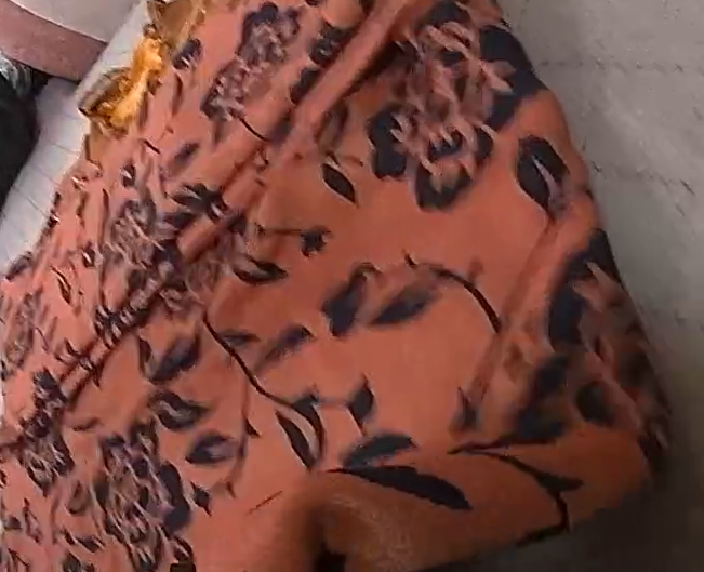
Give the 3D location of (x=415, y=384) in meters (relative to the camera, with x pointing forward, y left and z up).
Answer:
(0.180, -0.018, -0.026)

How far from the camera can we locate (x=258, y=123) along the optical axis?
277 mm

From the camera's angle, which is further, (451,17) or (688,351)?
(451,17)

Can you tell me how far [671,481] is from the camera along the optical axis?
13.5 cm

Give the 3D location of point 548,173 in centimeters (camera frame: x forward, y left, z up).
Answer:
(17.2, -5.3, 3.1)

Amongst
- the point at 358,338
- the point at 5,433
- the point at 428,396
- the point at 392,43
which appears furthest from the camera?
the point at 5,433

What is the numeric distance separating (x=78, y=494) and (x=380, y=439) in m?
0.22

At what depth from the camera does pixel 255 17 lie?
0.32 m

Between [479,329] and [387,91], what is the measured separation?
0.344 feet

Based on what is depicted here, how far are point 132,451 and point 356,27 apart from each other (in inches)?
7.94

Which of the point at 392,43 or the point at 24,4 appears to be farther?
the point at 24,4

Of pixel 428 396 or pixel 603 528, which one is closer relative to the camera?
pixel 603 528

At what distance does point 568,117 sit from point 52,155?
599 mm

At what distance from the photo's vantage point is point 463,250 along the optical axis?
7.37 inches

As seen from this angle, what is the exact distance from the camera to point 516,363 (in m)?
0.16

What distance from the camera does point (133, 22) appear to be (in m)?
0.59

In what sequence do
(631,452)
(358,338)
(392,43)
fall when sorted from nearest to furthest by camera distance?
1. (631,452)
2. (358,338)
3. (392,43)

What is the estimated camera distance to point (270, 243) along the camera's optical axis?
0.25 metres

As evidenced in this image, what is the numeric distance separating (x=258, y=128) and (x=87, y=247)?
19.4 cm

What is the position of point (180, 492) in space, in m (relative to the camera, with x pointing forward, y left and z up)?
(0.248, 0.067, -0.081)

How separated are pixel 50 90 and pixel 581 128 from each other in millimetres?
731

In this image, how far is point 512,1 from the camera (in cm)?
21.9

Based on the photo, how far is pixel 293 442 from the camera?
0.21 metres
